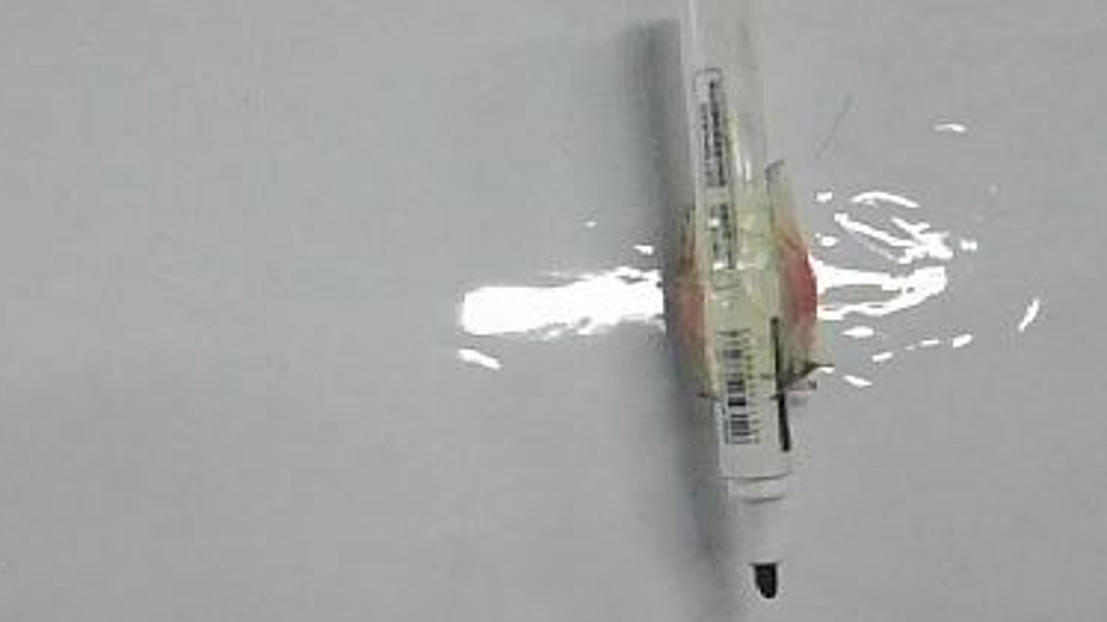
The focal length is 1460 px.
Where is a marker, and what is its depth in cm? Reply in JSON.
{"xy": [744, 300], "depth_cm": 29.3}
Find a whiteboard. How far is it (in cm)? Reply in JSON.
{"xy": [51, 247], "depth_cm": 31.9}
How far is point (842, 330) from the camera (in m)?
0.318
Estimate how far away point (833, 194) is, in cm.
31.8
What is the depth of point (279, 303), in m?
0.320
